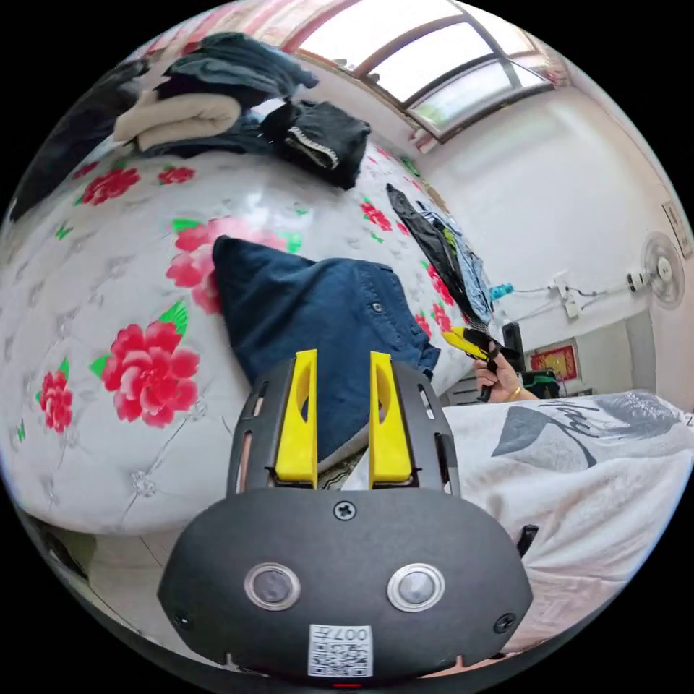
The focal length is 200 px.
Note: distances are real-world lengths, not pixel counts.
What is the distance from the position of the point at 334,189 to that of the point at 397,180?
88.2 cm

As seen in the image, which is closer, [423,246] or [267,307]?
[267,307]

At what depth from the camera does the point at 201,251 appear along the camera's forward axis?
0.24 m

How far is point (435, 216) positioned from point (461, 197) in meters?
1.05

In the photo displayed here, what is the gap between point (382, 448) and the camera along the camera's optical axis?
6.9 centimetres

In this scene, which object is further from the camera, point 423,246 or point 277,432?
point 423,246

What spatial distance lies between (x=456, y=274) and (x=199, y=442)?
1.03m

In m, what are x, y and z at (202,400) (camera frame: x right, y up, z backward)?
(-0.177, -0.057, -0.202)

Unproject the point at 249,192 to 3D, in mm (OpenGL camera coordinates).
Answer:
(-214, 340, -322)

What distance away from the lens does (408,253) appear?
2.175ft

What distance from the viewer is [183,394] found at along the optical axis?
190 millimetres

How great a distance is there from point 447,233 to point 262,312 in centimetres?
102.5

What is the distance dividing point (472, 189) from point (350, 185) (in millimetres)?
1703

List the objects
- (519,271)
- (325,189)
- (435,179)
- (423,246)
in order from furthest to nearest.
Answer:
(435,179)
(519,271)
(423,246)
(325,189)

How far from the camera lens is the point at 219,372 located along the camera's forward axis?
22.4 centimetres

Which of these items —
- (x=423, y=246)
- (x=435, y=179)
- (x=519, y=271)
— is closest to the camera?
(x=423, y=246)

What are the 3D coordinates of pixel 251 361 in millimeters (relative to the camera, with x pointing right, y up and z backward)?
(-122, -11, -233)

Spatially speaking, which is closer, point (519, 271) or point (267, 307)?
point (267, 307)

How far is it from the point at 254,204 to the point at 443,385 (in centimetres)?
66.0

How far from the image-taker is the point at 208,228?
253 millimetres

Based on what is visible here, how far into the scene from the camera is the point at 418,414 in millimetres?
81

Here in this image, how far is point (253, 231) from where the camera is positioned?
30.5 cm

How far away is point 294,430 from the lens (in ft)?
0.24
